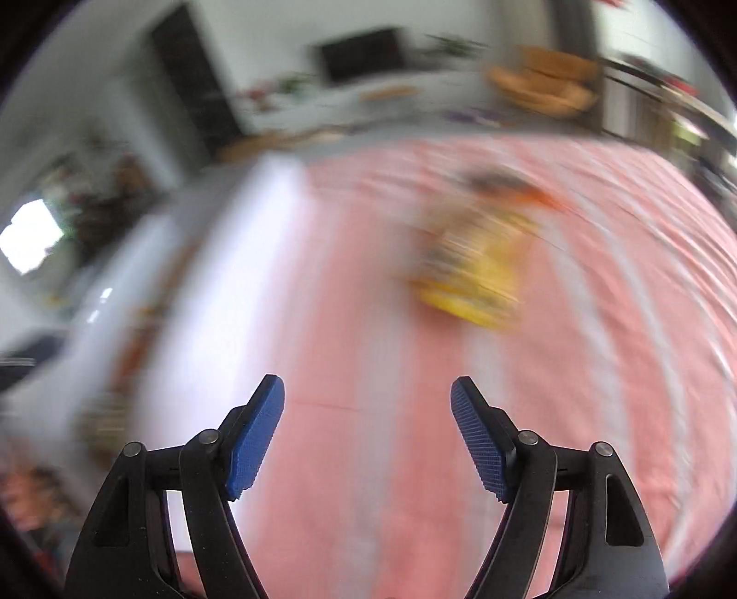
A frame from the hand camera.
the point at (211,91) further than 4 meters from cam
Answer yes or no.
no
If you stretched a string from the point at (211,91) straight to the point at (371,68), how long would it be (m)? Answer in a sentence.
The direct distance between the point at (211,91) and the point at (371,68) works out to 1.739 meters.
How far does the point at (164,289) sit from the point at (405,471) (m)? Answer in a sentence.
The Euclidean distance from the point at (405,471) to the point at (164,289) measures 0.491 meters.
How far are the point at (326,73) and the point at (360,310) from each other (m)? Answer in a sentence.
The actual distance between the point at (326,73) and the point at (360,310) is close to 2.865 meters.
